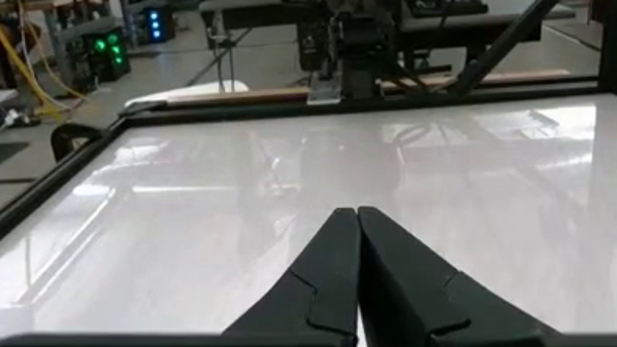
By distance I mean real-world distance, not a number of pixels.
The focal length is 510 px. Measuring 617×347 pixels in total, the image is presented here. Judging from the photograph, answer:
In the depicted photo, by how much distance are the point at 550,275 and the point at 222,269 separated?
25.1 cm

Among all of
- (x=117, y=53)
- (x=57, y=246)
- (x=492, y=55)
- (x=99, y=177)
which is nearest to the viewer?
(x=57, y=246)

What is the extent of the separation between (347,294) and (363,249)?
19 mm

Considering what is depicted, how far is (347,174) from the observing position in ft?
1.84

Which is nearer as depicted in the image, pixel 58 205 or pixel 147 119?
pixel 58 205

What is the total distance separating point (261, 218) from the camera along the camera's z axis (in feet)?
1.61

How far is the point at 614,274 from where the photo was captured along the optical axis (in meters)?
0.36

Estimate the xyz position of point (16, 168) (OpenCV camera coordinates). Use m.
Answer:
(-1.757, -0.034, 3.042)

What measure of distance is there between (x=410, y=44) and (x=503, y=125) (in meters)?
0.45

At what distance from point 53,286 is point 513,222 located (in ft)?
1.27

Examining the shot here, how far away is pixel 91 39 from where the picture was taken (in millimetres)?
4644

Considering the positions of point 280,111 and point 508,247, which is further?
point 280,111

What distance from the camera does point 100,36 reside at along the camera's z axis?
467.4 centimetres

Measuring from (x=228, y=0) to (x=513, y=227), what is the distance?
0.88m

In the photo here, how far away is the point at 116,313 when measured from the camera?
38.0 cm

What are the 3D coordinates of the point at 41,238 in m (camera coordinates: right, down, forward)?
(-0.260, 0.063, 0.495)

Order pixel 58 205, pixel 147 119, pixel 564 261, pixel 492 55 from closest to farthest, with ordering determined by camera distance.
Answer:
pixel 564 261 < pixel 58 205 < pixel 492 55 < pixel 147 119

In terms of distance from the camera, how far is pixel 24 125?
12.595ft

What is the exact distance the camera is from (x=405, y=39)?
3.406ft

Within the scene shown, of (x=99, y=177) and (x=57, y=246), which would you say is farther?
(x=99, y=177)

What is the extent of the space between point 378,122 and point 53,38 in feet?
14.93

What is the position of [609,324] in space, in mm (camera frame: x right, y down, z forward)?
(190, 95, 320)

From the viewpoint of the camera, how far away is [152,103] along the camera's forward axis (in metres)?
0.83
